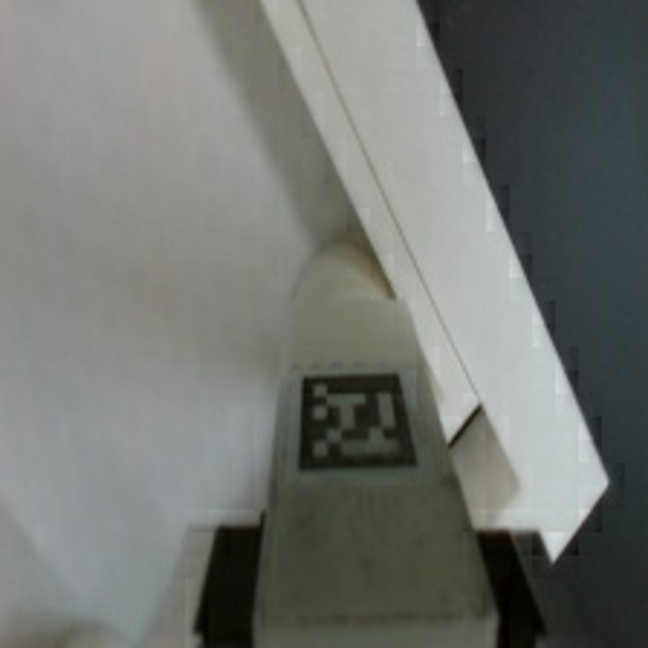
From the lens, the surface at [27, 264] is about 13.1 cm away.
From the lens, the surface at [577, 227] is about 14.6 cm away.
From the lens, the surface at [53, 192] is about 12.7 cm away.
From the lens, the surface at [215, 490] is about 14.2 cm away.
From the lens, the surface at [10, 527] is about 14.8 cm away.
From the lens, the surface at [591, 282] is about 15.0 cm away.
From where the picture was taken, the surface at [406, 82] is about 10.3 cm away.
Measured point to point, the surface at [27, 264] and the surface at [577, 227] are 16.6 cm apart.
